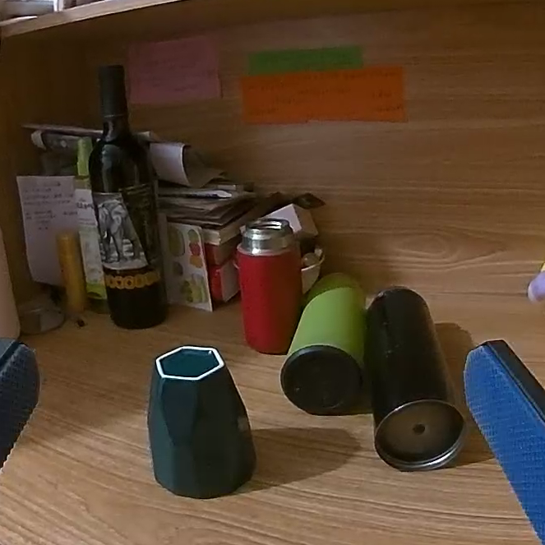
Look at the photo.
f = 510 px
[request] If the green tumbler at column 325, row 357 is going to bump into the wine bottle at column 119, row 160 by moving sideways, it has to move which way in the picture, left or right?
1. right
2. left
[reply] 2
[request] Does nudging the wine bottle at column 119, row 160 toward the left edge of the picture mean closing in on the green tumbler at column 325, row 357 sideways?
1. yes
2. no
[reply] 2
